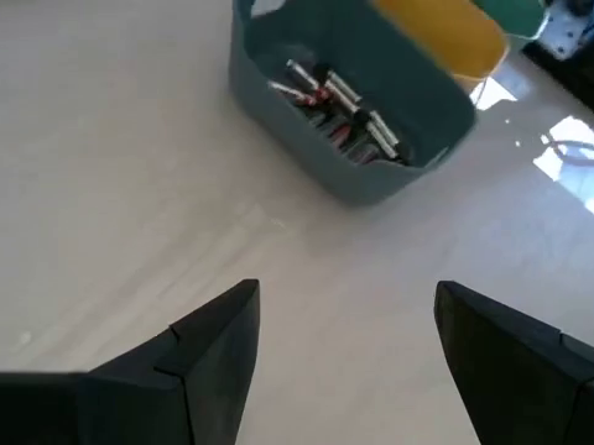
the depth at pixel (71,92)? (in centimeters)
Approx. 23cm.

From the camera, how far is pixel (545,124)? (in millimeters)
Approx. 399mm.

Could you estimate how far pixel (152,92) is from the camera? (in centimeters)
Approx. 25cm.

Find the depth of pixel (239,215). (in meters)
Approx. 0.23m.

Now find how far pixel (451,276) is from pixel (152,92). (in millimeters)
Approx. 225mm.

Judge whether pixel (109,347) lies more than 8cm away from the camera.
Yep.

